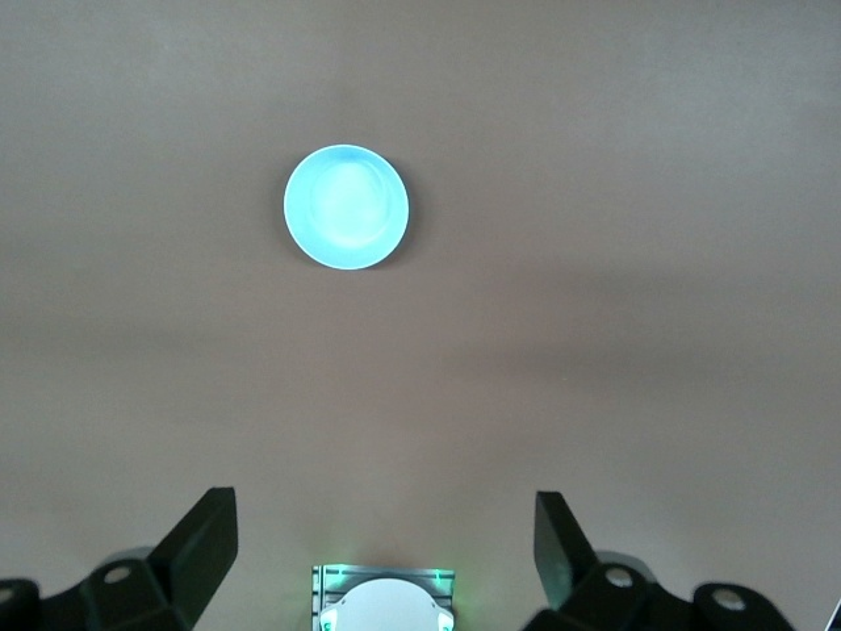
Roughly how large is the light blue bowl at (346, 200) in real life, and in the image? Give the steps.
True span ≈ 12.1 cm
Opposite edges: (284, 207), (408, 207)
Span in the image = 408 - 284 = 124 px
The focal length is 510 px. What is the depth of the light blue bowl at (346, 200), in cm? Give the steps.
Distance = focal length · true span / span in the image = 510 · 12.1 / 124 = 49.8 cm
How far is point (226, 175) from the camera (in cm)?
52.0
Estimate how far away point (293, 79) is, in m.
0.49
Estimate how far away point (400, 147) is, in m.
0.52
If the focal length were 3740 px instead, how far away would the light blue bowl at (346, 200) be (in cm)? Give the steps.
Distance = focal length · true span / span in the image = 3740 · 12.1 / 124 = 365.0 cm
